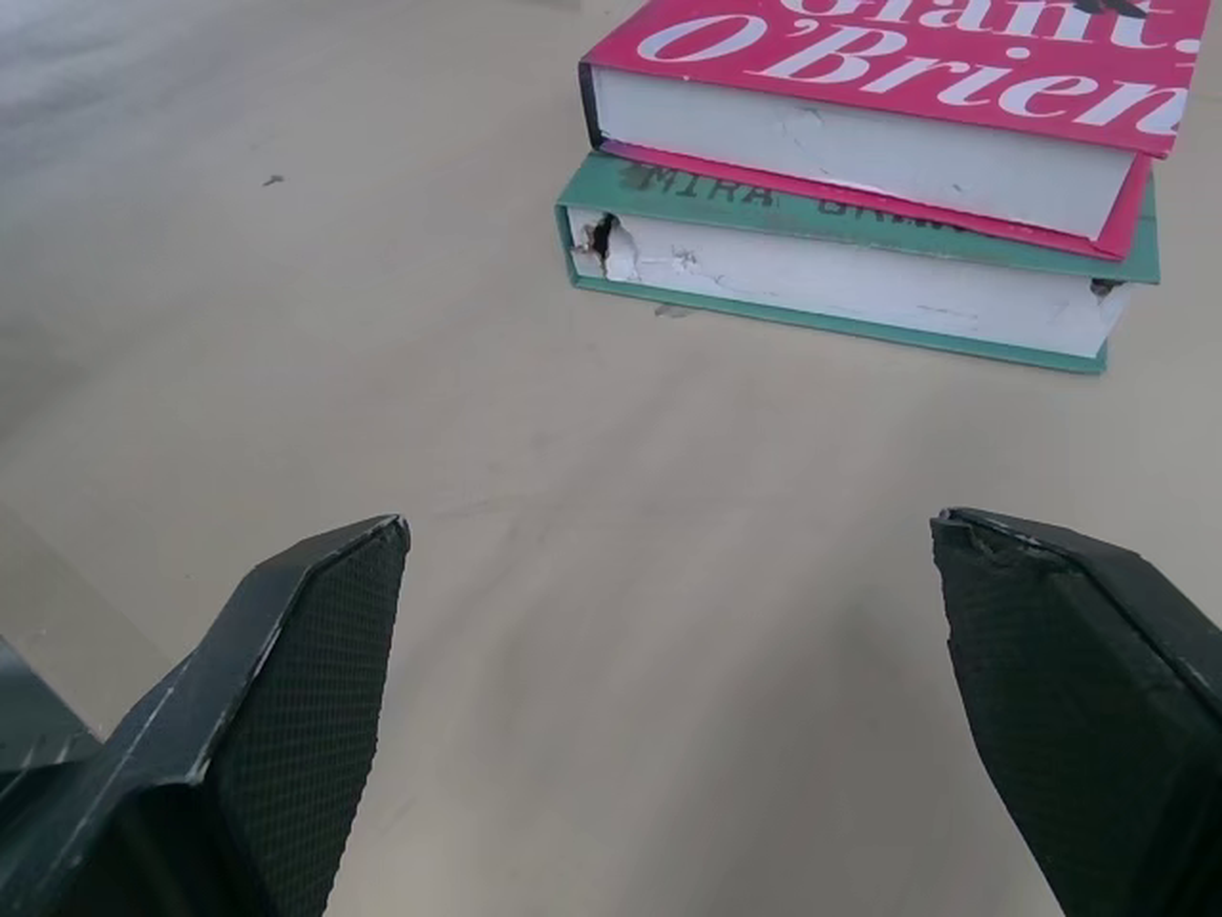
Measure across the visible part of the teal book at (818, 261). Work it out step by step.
Real size ≈ 16.7 cm
Endpoints: (564, 249), (1157, 278)
Apparent size = sqrt((1157 - 564)^2 + (278 - 249)^2) = 594 px
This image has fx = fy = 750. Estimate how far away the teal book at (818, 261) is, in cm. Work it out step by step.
Depth = focal length * real size / apparent size = 750 * 16.7 / 594 = 21.1 cm
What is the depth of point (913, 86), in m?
0.198
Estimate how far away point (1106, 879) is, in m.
0.065
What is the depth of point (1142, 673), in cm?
6.2
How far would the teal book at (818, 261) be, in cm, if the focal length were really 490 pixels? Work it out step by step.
Depth = focal length * real size / apparent size = 490 * 16.7 / 594 = 13.8 cm
